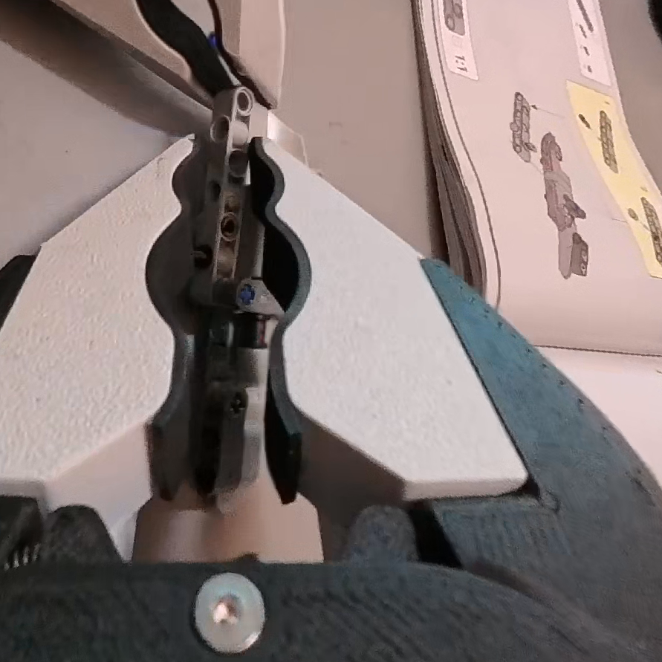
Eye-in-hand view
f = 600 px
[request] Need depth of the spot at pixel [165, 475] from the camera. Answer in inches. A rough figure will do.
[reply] 3
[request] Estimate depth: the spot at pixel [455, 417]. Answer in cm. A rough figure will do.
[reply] 8
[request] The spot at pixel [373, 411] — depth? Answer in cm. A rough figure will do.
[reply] 8
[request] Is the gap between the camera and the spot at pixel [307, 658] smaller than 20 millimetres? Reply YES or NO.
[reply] NO.
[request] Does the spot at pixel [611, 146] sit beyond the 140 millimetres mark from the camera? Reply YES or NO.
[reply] YES.
